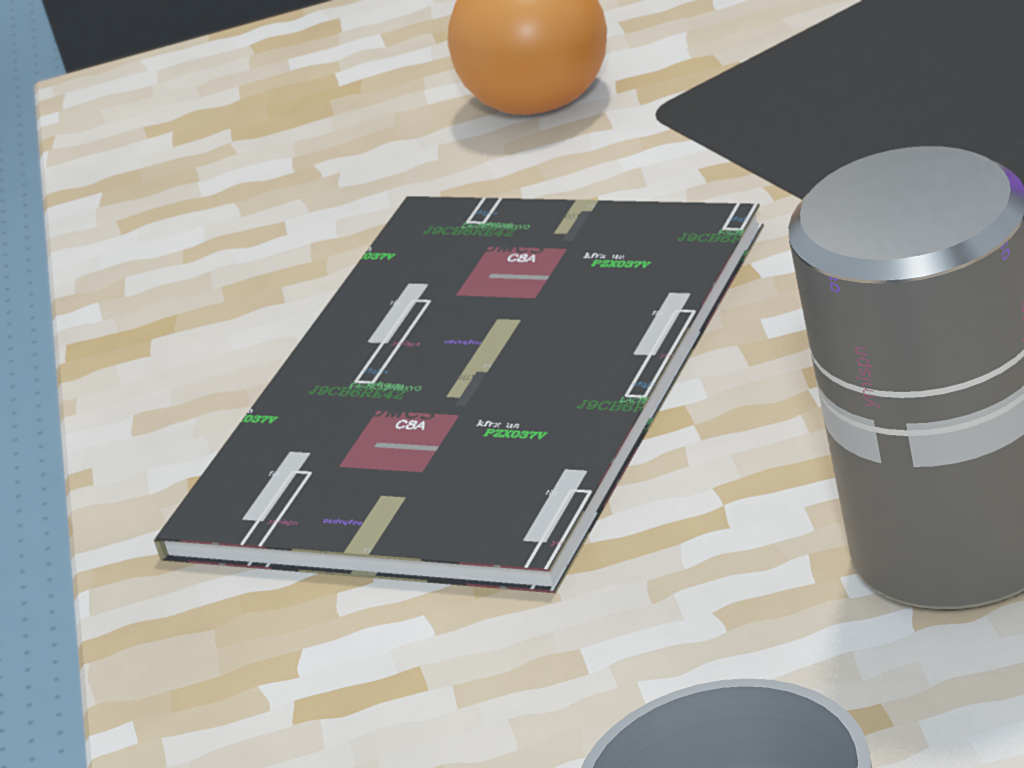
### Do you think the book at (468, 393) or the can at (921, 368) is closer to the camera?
The can sits closer.

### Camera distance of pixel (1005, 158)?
Close to 106.5 centimeters.

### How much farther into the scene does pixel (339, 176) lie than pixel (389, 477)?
About 19.4 centimeters further away.

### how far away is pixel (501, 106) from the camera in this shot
It's roughly 115.3 centimeters from the lens.

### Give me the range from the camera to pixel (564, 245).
The depth is 106.3 centimeters.

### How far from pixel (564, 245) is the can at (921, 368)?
Just about 27.0 centimeters.

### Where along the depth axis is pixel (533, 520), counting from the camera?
I'd estimate 93.1 centimeters.

